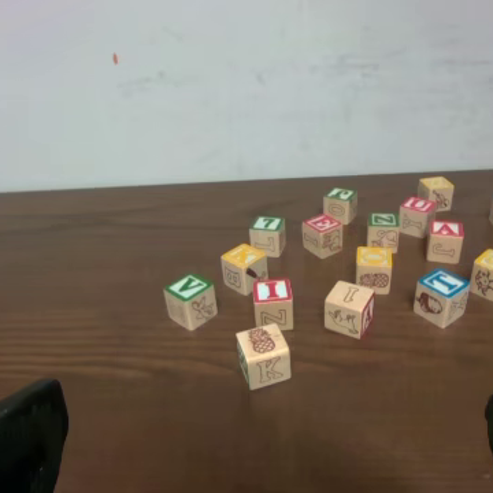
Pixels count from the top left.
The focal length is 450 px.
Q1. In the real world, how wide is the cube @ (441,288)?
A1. ~0.040 m

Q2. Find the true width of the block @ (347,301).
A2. ~0.039 m

